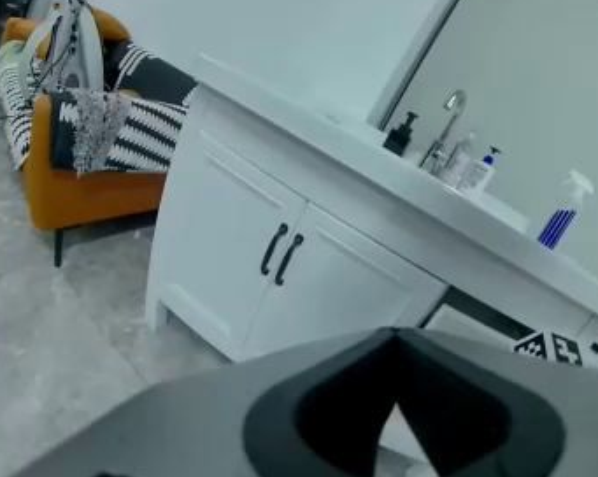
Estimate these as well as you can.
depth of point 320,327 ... 0.553 meters
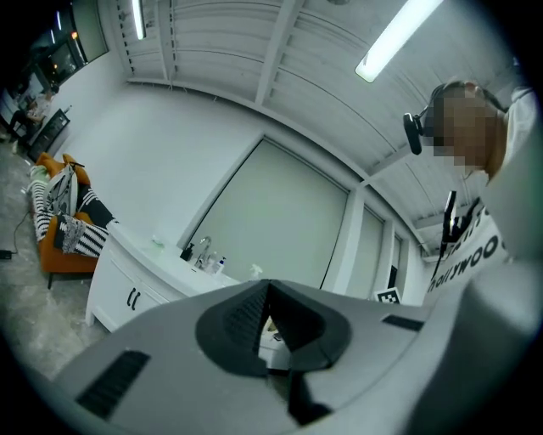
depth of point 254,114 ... 1.569 meters
